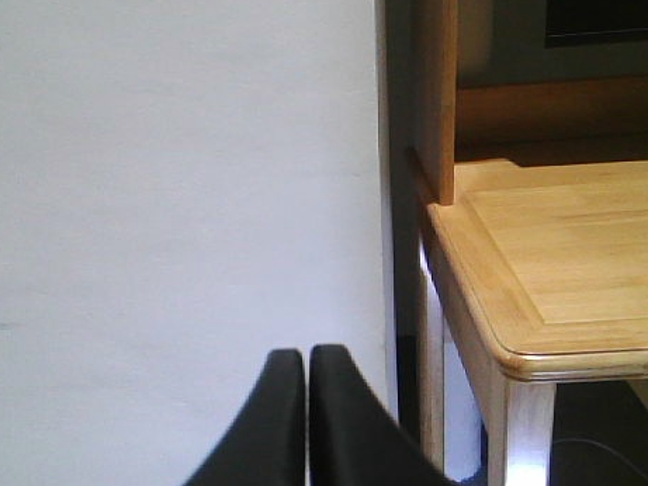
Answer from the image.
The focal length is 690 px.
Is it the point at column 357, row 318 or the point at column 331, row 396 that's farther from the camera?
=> the point at column 357, row 318
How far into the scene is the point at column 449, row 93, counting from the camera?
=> 71.5 cm
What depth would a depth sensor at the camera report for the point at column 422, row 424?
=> 114.7 cm
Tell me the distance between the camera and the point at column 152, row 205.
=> 76.7 cm
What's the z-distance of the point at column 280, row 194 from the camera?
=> 76.5 cm
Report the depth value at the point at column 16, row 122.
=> 72.3 cm
